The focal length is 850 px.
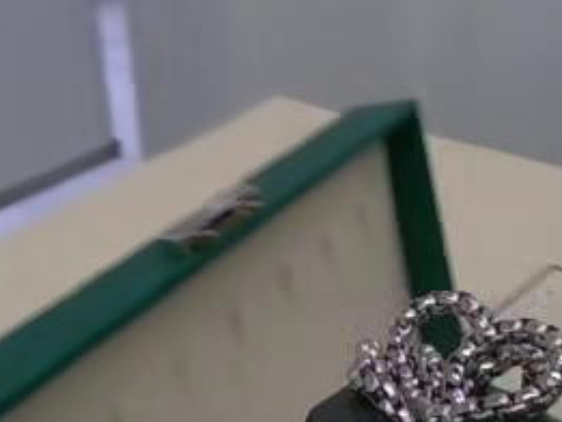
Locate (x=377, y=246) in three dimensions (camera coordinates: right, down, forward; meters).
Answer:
(0.035, 0.014, 0.310)

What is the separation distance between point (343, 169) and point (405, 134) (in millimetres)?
30

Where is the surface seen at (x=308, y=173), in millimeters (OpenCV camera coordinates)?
(8, -11, 259)

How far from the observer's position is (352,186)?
29.6 cm

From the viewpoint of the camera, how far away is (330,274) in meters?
0.285

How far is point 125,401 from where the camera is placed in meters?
0.209

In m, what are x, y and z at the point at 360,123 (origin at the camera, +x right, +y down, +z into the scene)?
(0.027, -0.029, 0.296)

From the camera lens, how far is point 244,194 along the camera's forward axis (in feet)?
0.801

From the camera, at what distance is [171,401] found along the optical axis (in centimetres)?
22.2

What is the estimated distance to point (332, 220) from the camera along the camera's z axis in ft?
0.938

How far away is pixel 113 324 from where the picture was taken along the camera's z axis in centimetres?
19.1

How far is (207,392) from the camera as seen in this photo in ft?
0.767

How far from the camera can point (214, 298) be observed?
0.780 feet
